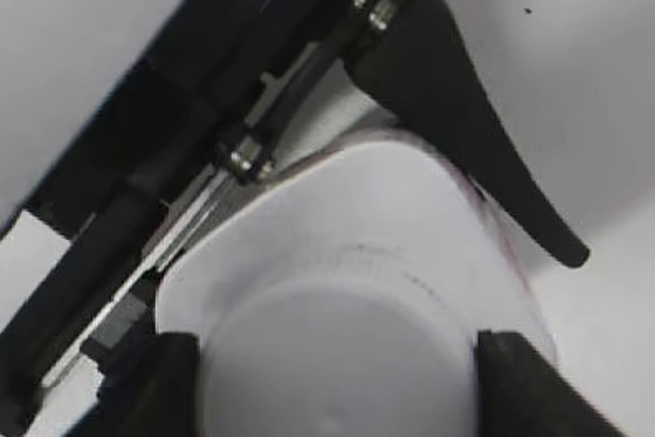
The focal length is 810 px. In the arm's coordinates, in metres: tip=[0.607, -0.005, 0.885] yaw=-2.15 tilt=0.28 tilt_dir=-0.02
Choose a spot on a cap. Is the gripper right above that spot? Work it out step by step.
Cap: pixel (331, 429)
Spot straight below the gripper: (339, 394)
Offset right in the image ≈ 0.001 m
Offset up in the image ≈ 0.002 m
Image right, in the arm's axes = (cos(yaw), sin(yaw)) = (cos(-2.15), sin(-2.15)) = (-0.547, -0.837)
Image up, in the arm's axes = (-sin(yaw), cos(yaw)) = (0.837, -0.547)
Move = offset right * image right + offset up * image up = 0.001 * (-0.547, -0.837) + 0.002 * (0.837, -0.547) = (0.001, -0.002) m
New position = tip + move = (0.607, -0.005) + (0.001, -0.002) = (0.608, -0.007) m
Length of the move = sqrt(0.001^2 + (-0.002)^2) = 0.002 m
Lined up (within 0.02 m)? 0.002 < 0.02, so yes
